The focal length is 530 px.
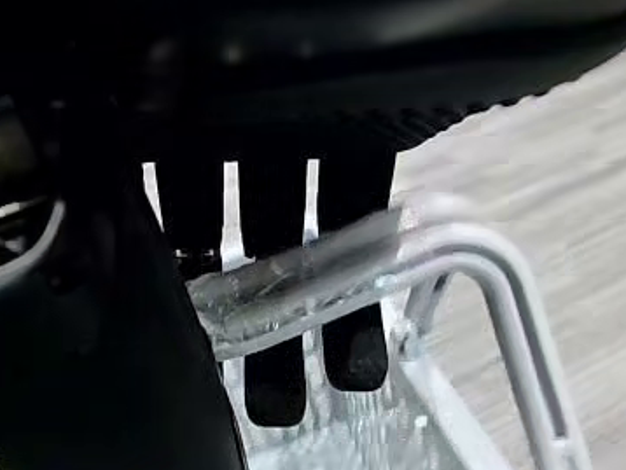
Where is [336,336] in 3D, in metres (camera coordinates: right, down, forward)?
(0.005, 0.023, 0.117)

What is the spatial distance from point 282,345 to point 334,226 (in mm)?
28

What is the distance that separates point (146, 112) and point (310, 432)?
36.7 cm

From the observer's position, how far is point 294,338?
0.369 feet

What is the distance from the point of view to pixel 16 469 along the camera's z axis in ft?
0.173

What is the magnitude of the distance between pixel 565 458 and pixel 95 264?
5.81 inches

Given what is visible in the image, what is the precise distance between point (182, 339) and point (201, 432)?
1.4 cm

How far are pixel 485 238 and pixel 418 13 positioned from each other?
0.077 meters

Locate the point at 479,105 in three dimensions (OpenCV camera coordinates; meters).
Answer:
(0.020, -0.015, 0.071)

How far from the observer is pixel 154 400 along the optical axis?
0.186 feet

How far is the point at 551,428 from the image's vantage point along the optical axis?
149 millimetres

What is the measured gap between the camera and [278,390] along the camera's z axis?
12.0cm

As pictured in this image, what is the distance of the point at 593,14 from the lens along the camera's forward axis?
6.3 cm

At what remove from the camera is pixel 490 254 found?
12.7 cm

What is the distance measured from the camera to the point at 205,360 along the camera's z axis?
6.4 cm

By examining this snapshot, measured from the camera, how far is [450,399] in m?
0.243

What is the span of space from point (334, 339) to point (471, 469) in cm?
12.6

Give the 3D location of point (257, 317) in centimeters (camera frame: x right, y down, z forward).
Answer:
(-1.1, 1.6, 10.0)
